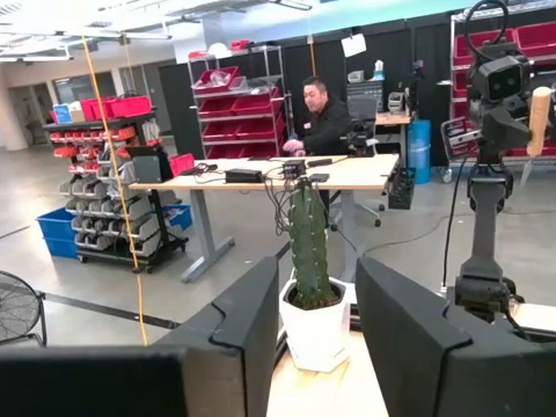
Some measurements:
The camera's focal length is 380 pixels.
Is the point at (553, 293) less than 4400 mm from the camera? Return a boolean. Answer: True
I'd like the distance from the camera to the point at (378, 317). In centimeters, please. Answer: ~9 cm.
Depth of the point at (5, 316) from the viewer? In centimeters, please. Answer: ~216 cm.
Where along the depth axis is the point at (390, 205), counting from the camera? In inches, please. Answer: ~90 in.
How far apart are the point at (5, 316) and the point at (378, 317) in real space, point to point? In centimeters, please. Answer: ~268 cm.
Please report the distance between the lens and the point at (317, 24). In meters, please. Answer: ~5.30 m.
